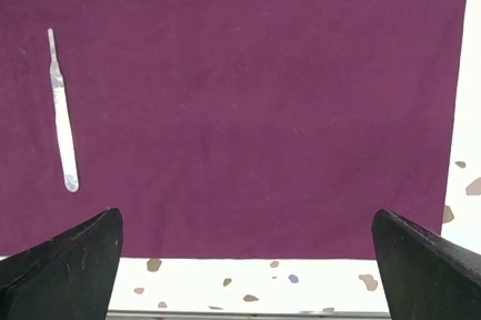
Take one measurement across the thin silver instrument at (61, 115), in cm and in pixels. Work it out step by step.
Real size ≈ 12.4 cm
Edges: (48, 29), (73, 191)
Size in pixels = √((73 − 48)² + (191 − 29)²) = 164 px
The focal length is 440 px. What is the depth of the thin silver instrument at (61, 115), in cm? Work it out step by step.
Depth = focal length × real size / size in pixels = 440 × 12.4 / 164 = 33.3 cm
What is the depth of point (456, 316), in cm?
9.0
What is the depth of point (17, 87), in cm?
32.7
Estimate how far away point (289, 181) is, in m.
0.334
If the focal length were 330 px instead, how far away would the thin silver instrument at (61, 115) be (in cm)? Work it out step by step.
Depth = focal length × real size / size in pixels = 330 × 12.4 / 164 = 25.0 cm
